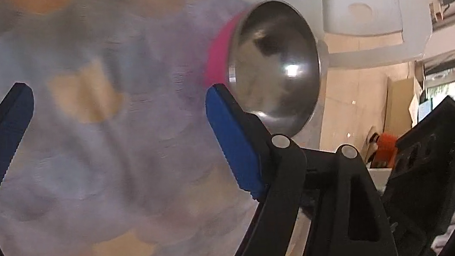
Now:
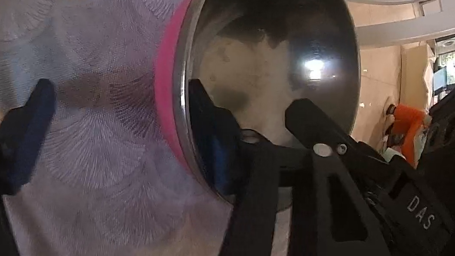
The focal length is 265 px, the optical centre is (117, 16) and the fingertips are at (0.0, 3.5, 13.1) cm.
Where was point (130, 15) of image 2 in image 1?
[188, 33]
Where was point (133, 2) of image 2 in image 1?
[190, 26]
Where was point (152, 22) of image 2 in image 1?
[200, 38]
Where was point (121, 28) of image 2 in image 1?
[183, 40]
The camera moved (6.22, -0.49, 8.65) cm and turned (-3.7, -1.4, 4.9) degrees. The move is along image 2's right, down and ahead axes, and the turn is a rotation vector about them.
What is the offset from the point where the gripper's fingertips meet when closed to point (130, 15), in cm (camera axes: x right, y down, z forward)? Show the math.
Match in image 1: (188, 33)
Lens distortion: small
With the camera's turn undone = (188, 33) rotated by (3.7, 1.4, -4.9) degrees = (195, 10)
Shift in x = 195 - 130 = 65 px
Pixels from centre = 195 - 117 = 78 px
Depth = (focal length × move right - pixels from centre × move ahead) / shift = (265 × 6.22 - 78 × 8.65) / 65 = (1648.3 - 674.7) / 65 = 973.6 / 65 = 15.0 cm
Right of the camera = (x - centre x) × depth / focal length = (130 - 117) × 15.0 / 265 = 0.7 cm
Down from the camera = (y - centre y) × depth / focal length = (15 - 16) × 15.0 / 265 = -0.1 cm
Offset = (right, down, depth) - fingertips = (0.7, -0.1, 15.0) - (0.0, 3.5, 13.1) = (0.7, -3.6, 1.9) cm
Between the fingers? no
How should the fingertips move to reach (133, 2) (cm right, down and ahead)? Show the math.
Match in image 1: (190, 26)
Lens distortion: small
With the camera's turn undone = (190, 26) rotated by (3.7, 1.4, -4.9) degrees = (197, 2)
Shift in x = 197 - 133 = 64 px
Pixels from centre = 197 - 117 = 80 px
Depth = (focal length × move right - pixels from centre × move ahead) / shift = (265 × 6.22 - 80 × 8.65) / 64 = (1648.3 - 692) / 64 = 956.3 / 64 = 14.9 cm
Right of the camera = (x - centre x) × depth / focal length = (133 - 117) × 14.9 / 265 = 0.9 cm
Down from the camera = (y - centre y) × depth / focal length = (2 - 16) × 14.9 / 265 = -0.8 cm
Offset = (right, down, depth) - fingertips = (0.9, -0.8, 14.9) - (0.0, 3.5, 13.1) = (0.9, -4.3, 1.8) cm
Between the fingers? no
